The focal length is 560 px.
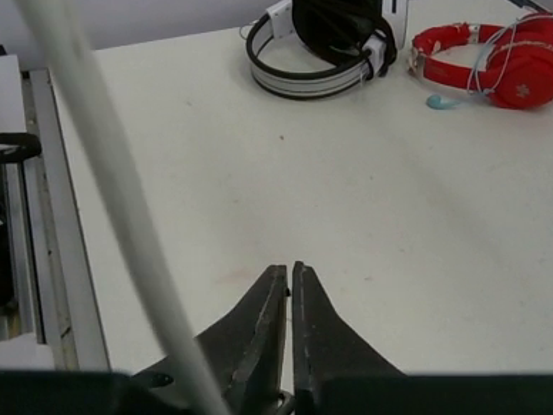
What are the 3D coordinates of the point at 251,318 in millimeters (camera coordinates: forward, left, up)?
(104, 5, -21)

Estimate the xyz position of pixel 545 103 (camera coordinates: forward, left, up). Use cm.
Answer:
(60.1, -29.8, 11.6)

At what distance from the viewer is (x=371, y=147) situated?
569 mm

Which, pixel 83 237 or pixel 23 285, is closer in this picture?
pixel 23 285

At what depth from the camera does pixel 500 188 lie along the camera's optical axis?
523 millimetres

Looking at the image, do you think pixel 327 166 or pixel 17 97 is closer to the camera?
pixel 327 166

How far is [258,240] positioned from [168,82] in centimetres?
27.4

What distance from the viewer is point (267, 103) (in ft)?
2.059

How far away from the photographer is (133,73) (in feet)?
2.204

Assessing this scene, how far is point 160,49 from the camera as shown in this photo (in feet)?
2.346

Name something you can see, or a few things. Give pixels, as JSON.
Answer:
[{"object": "cable", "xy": [71, 82]}]

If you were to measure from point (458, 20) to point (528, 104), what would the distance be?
0.759 ft

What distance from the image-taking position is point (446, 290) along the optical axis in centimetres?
43.7

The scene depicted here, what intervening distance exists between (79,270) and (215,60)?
0.339 metres

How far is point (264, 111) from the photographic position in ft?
2.020

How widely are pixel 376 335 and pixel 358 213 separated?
0.423ft

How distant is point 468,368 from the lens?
1.266ft

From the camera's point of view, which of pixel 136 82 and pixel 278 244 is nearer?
pixel 278 244
